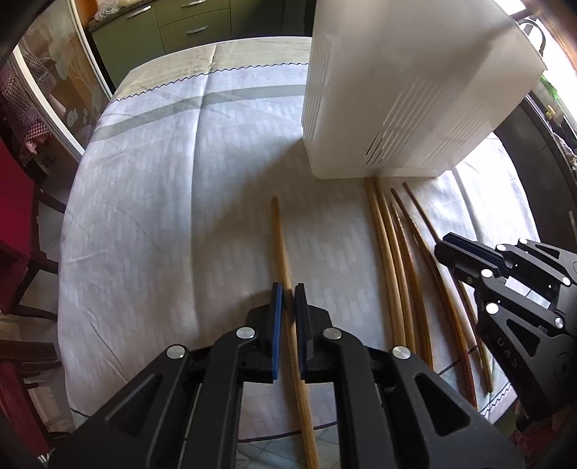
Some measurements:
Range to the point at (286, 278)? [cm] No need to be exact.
13 cm
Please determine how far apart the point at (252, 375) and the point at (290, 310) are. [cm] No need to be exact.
6 cm
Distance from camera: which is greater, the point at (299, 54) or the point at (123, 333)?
The point at (299, 54)
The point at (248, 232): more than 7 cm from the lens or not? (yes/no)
Yes
